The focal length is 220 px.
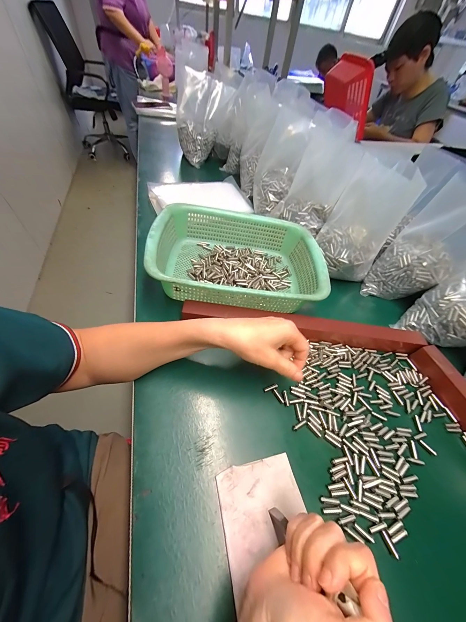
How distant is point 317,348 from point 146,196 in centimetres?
55.9

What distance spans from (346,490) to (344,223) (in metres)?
0.453

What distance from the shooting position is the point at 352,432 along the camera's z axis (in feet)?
0.968

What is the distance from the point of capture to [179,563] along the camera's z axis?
0.204 meters

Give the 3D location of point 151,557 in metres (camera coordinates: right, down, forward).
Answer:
(-0.074, 0.225, 0.205)

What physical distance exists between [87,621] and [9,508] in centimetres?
22.5

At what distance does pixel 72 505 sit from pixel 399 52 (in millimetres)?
1652

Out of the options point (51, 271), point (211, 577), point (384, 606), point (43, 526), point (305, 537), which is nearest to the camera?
point (384, 606)

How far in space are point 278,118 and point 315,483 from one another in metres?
0.675

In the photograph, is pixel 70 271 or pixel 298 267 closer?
pixel 298 267

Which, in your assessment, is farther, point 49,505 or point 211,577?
point 49,505

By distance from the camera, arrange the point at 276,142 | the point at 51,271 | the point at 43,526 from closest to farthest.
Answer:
the point at 43,526
the point at 276,142
the point at 51,271

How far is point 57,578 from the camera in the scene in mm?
248

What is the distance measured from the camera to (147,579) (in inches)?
7.74

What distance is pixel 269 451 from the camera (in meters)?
0.270

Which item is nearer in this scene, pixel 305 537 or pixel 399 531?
pixel 305 537

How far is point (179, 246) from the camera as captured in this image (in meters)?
0.459

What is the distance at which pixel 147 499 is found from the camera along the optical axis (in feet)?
0.743

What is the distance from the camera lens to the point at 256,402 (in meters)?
0.307

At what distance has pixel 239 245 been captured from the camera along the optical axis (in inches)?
19.58

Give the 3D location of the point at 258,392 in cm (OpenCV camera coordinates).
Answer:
(3.6, 11.4, 31.5)

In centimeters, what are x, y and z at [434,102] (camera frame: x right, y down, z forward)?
(84.8, -88.1, 94.8)

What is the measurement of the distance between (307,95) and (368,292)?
0.572m
